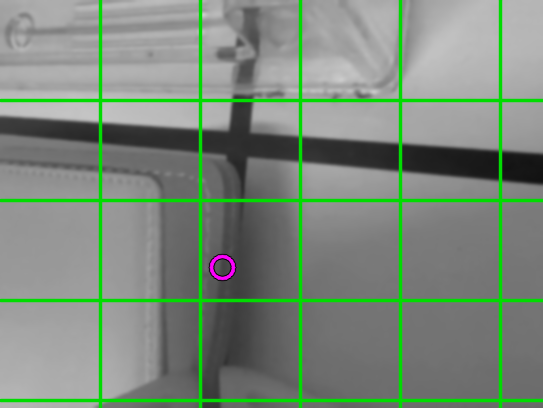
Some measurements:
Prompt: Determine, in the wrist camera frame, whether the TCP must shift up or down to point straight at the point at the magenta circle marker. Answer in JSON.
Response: {"value": "up"}

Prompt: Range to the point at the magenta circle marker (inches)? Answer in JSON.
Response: {"value_in": 4}

